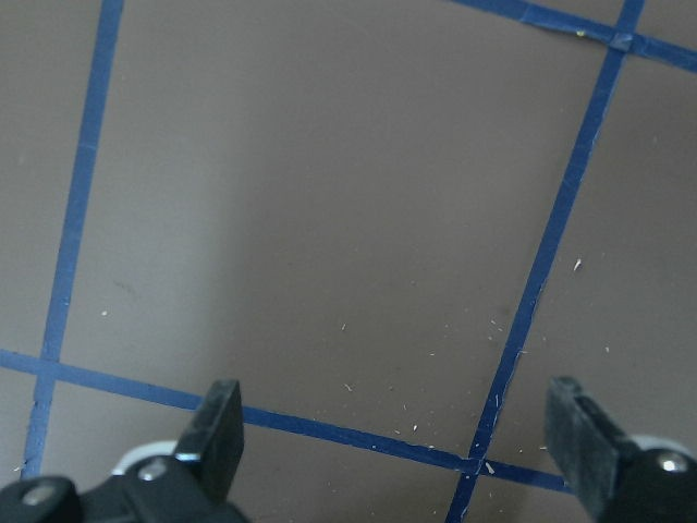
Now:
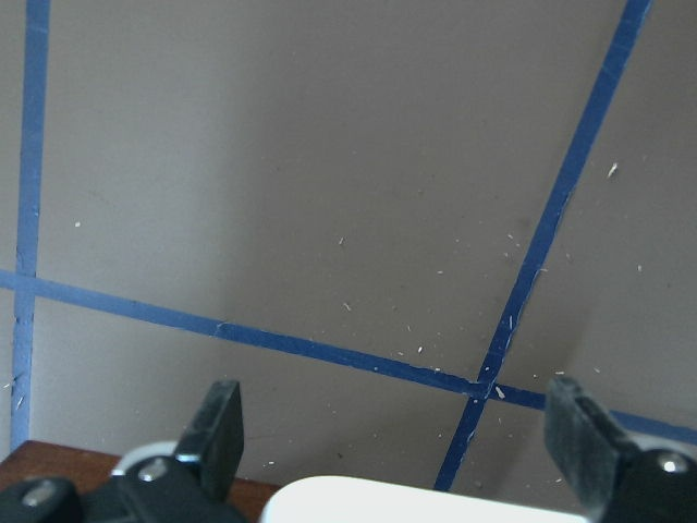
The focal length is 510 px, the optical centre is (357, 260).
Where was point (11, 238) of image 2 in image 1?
[40, 325]
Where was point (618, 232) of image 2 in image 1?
[585, 318]
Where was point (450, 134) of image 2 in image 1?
[438, 235]
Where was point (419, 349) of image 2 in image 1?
[414, 427]
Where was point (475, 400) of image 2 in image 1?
[467, 476]
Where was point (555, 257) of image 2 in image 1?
[533, 341]
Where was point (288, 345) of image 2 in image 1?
[292, 425]
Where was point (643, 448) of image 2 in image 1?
on the gripper
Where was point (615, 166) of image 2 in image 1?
[579, 261]
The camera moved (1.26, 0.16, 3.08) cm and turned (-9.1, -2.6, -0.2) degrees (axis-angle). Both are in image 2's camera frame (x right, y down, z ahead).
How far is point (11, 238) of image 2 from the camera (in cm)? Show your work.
In image 1: (40, 325)
Lens distortion: small
With the camera's turn undone = (40, 325) rotated by (9.1, 2.6, 0.2) degrees = (73, 242)
Parallax in x = 73 - 11 = 62 px
Pixels from centre = 73 - 357 = -284 px
Depth = (focal length * move right - pixels from centre * move ahead) / parallax = (510 * 1.26 - (-284) * 3.08) / 62 = (642.6 - (-874.72)) / 62 = 1517.32 / 62 = 24.5 cm
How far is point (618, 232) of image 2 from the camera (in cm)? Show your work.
In image 1: (585, 318)
Lens distortion: small
With the camera's turn undone = (585, 318) rotated by (9.1, 2.6, 0.2) degrees = (612, 238)
Parallax in x = 612 - 618 = -6 px, too small to triangulate
Estimated depth ~ 24.0 cm
